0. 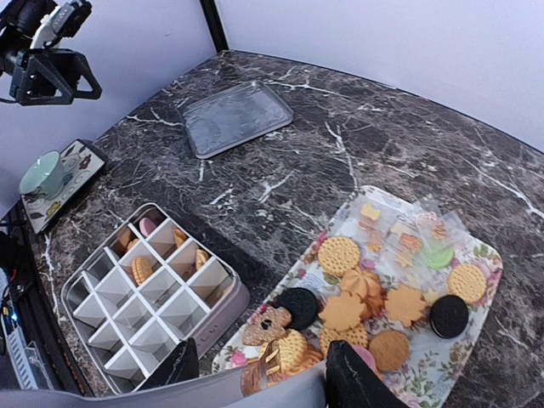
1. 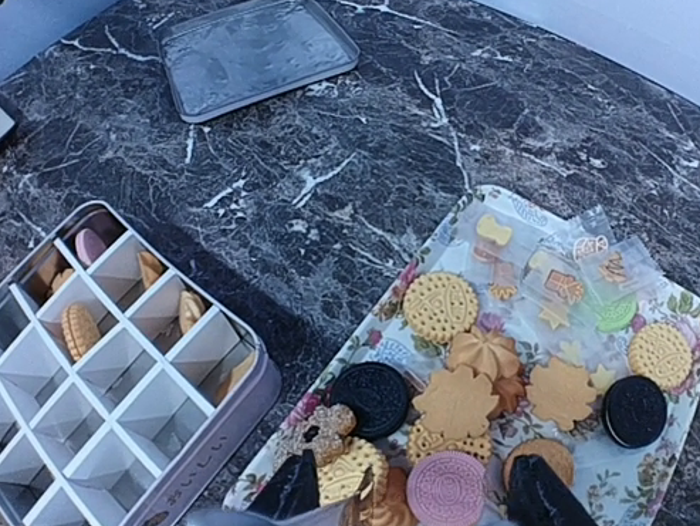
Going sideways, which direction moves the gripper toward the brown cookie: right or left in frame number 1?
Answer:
right
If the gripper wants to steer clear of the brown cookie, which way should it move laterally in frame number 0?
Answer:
left
